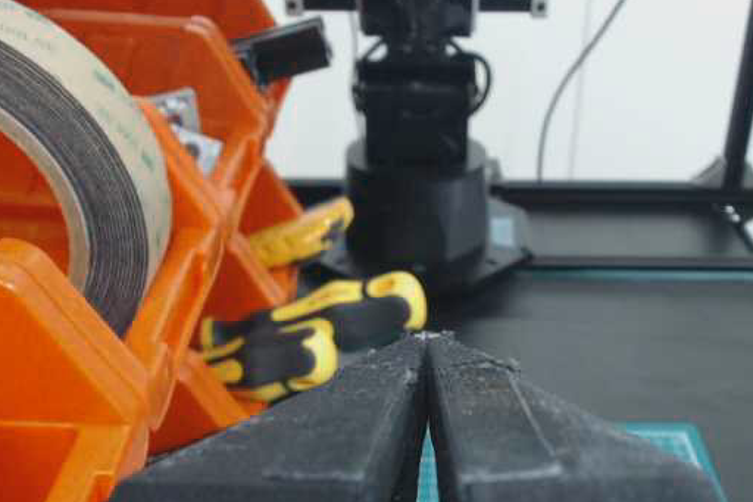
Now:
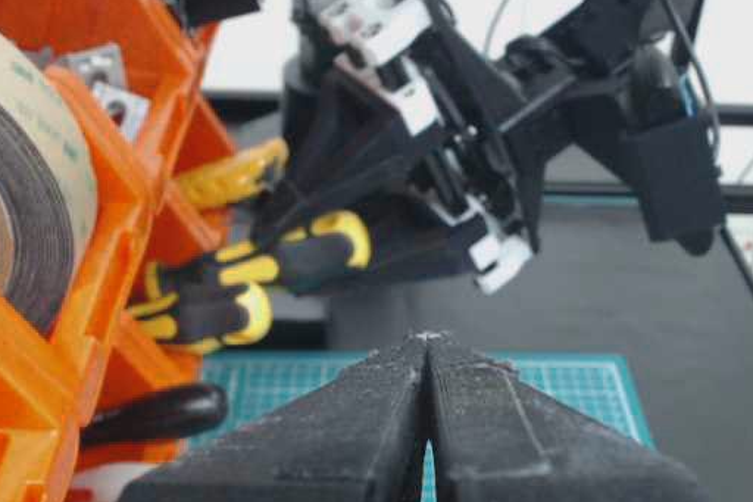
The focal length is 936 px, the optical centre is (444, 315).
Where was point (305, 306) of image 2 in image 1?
hidden
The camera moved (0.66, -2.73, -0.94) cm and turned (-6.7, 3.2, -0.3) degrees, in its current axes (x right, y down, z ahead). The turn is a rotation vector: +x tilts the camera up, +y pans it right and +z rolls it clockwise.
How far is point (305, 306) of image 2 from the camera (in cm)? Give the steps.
Same point in image 1: hidden, so can't triangulate
Depth ≈ 60.4 cm
